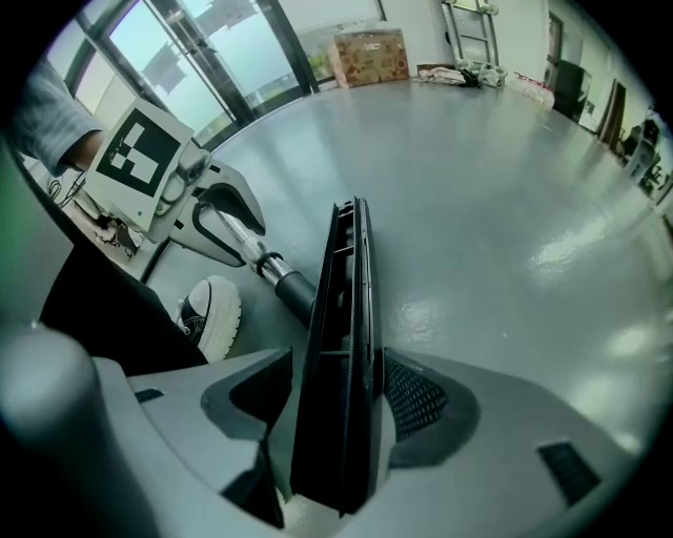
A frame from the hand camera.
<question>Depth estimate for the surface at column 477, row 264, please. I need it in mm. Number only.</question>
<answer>148</answer>
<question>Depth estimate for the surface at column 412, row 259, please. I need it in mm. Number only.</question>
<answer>176</answer>
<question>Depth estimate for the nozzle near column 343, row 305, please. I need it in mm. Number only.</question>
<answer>122</answer>
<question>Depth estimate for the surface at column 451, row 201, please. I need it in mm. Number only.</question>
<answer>191</answer>
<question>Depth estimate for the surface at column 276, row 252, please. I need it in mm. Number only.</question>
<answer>208</answer>
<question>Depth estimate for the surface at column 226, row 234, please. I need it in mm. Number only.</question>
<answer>339</answer>
